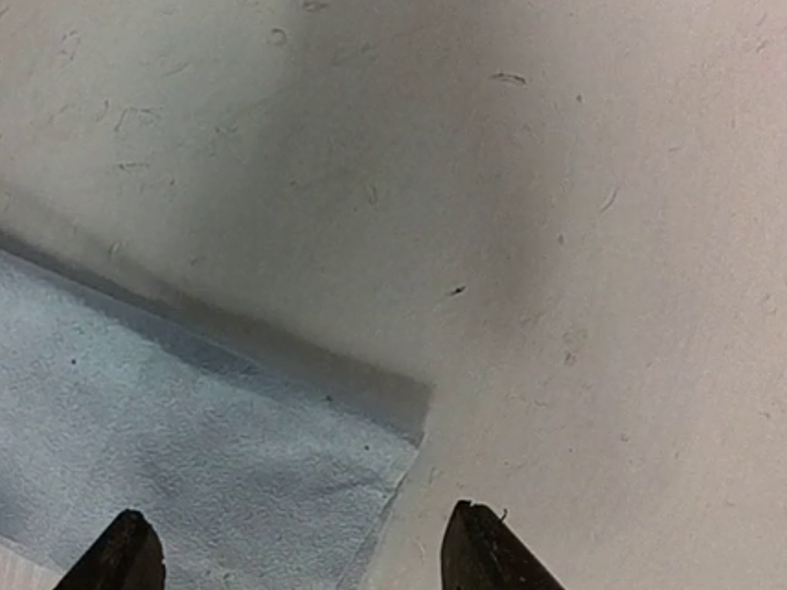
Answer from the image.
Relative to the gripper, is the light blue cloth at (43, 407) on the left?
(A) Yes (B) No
(A) Yes
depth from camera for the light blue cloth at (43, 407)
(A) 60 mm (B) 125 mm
(B) 125 mm
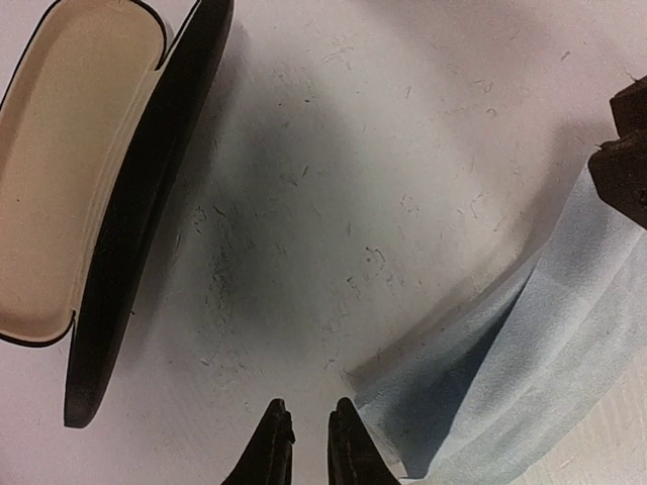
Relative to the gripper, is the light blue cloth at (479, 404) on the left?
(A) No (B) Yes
(A) No
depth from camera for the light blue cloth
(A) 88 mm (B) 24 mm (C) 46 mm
(A) 88 mm
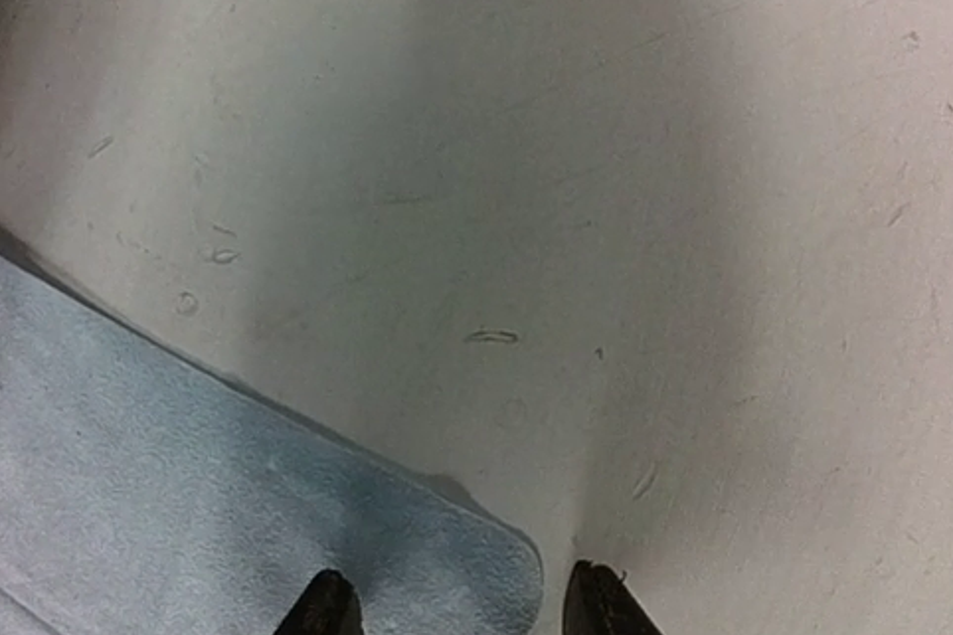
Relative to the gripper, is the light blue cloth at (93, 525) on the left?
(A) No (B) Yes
(B) Yes
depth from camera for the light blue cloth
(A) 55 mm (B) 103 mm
(B) 103 mm
